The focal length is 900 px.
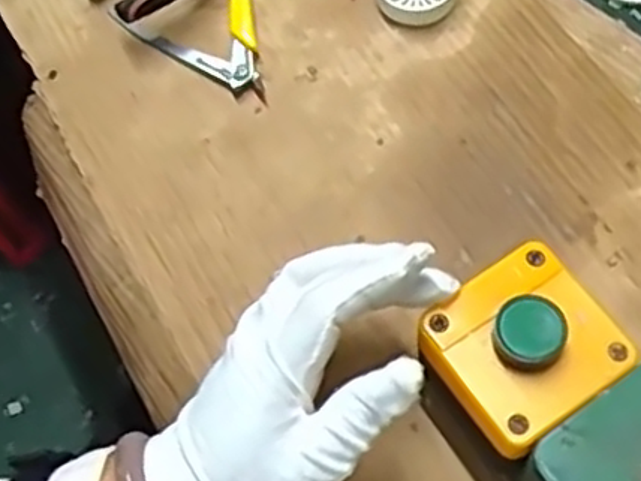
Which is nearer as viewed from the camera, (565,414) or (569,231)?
(565,414)

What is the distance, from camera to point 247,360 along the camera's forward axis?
36.1 cm

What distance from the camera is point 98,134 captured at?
49.6cm

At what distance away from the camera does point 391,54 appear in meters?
0.50

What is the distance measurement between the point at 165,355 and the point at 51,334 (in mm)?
847

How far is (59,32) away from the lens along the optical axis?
1.730ft

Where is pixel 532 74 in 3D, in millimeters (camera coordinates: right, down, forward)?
(117, -91, 490)

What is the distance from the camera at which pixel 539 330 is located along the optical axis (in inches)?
14.03

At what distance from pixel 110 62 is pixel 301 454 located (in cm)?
27.9

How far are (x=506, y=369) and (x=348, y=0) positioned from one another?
258mm

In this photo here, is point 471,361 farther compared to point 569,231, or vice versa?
point 569,231

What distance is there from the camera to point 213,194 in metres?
0.47

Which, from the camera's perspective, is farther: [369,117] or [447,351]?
[369,117]

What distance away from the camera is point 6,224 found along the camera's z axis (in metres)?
1.14

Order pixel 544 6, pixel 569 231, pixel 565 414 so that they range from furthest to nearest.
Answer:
pixel 544 6 > pixel 569 231 > pixel 565 414

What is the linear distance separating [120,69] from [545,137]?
9.49 inches

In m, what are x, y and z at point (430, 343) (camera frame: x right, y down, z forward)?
(0.045, 0.042, 0.372)

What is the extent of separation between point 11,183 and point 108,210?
2.102 feet

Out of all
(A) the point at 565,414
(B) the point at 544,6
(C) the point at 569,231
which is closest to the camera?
(A) the point at 565,414

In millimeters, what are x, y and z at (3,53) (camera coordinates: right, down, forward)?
(-288, -171, 823)

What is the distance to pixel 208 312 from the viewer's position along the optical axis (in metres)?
0.45

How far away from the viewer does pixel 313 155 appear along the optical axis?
0.48m

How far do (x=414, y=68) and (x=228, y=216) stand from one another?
133 millimetres
